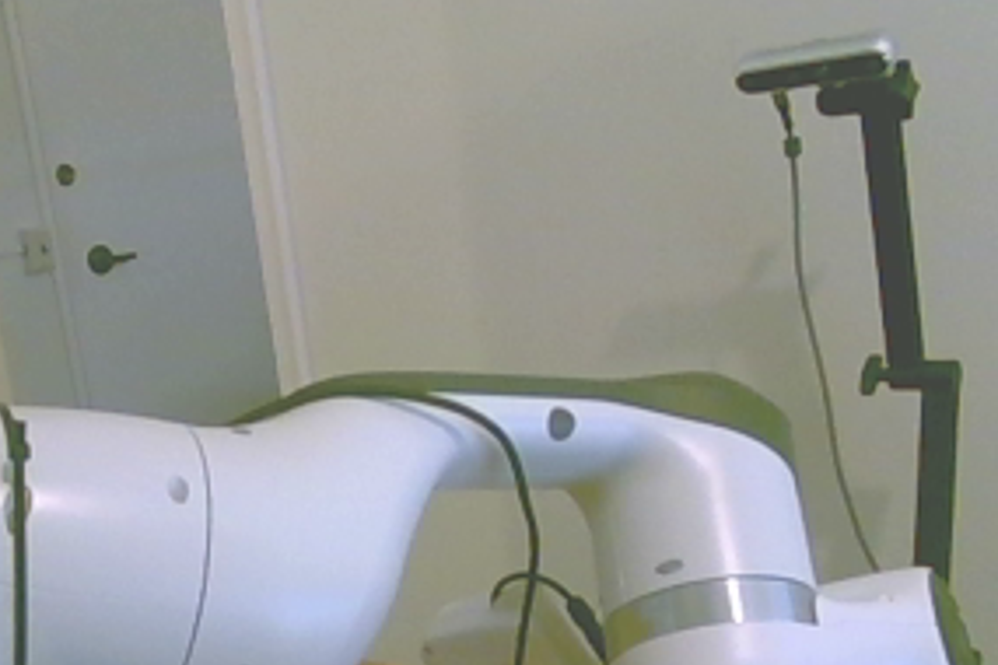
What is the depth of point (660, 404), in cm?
59.6
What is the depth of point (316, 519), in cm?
45.4
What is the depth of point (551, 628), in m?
0.70
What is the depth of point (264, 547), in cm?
43.6
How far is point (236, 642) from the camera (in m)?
0.43
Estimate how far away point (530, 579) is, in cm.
69.9
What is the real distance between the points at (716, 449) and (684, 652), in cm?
9.1
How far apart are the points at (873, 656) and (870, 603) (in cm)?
2.5
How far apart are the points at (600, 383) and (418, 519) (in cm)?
13.4
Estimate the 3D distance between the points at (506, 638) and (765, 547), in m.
0.17
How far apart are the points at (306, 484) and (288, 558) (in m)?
0.03
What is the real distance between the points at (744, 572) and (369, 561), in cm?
18.6
